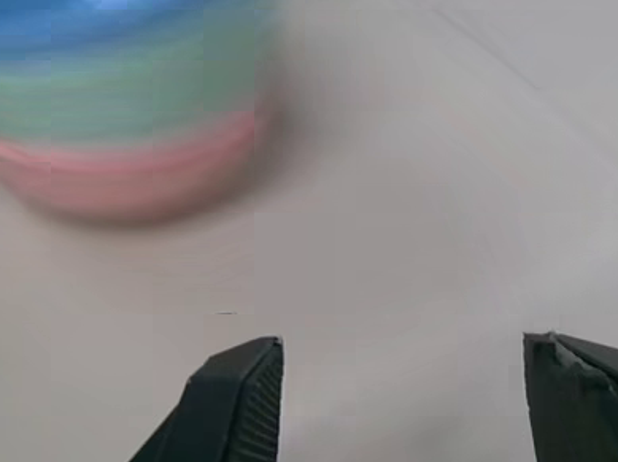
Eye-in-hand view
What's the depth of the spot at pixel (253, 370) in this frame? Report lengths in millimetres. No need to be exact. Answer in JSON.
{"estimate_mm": 79}
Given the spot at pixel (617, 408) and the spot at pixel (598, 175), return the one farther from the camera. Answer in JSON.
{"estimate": "spot at pixel (598, 175)"}
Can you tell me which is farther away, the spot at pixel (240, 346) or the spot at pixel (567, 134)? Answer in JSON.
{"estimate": "spot at pixel (567, 134)"}
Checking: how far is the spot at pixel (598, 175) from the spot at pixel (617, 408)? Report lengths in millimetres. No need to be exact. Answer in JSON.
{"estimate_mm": 255}
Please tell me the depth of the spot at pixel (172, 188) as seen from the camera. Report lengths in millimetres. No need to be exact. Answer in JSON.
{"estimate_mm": 249}
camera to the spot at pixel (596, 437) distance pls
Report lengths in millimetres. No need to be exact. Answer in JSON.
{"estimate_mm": 68}
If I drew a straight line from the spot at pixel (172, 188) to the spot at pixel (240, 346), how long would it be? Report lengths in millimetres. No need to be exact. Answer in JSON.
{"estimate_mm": 170}
